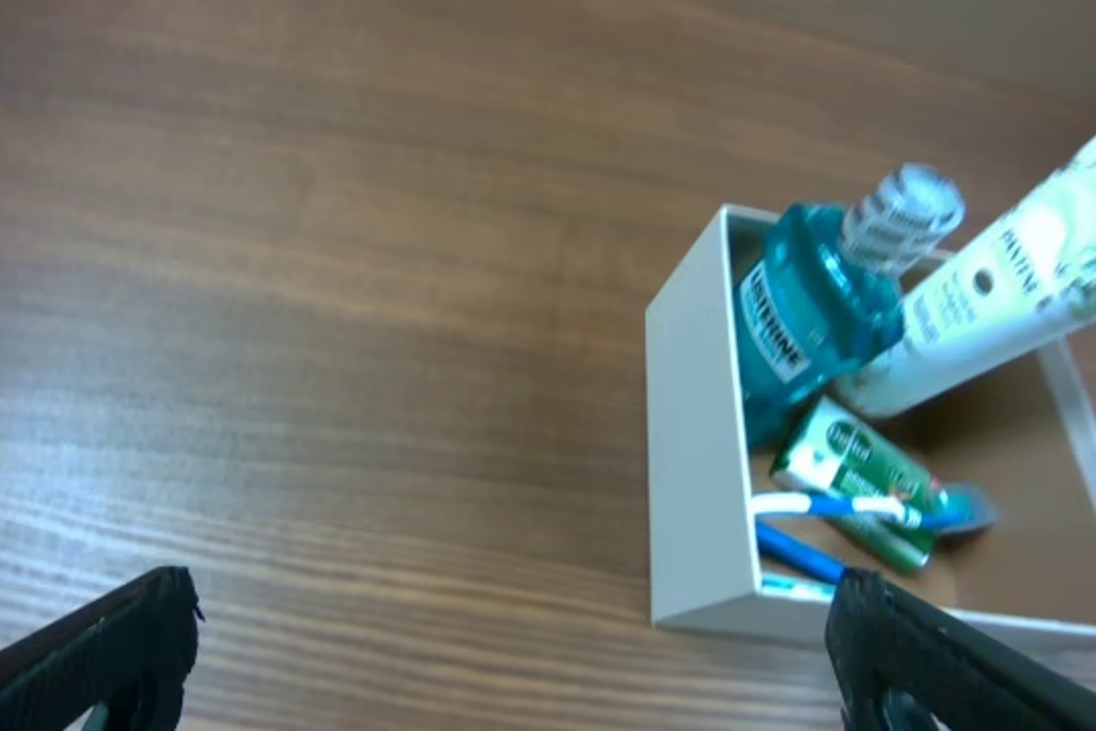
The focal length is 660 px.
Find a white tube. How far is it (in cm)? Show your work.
Pixel: (1064, 264)
Endpoints: (992, 225), (1077, 326)
Apparent span = sqrt((1077 - 992)**2 + (326 - 225)**2) = 132 px
Actual span ~ 5.6 cm
Depth = focal length * actual span / apparent span = 660 * 5.6 / 132 = 28.0 cm
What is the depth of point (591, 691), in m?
0.306
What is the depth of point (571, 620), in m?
0.319
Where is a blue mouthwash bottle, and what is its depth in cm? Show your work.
Pixel: (820, 313)
Endpoints: (778, 222), (881, 353)
Apparent span = sqrt((881 - 778)**2 + (353 - 222)**2) = 167 px
Actual span ~ 7.3 cm
Depth = focal length * actual span / apparent span = 660 * 7.3 / 167 = 28.9 cm
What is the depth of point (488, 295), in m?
0.395
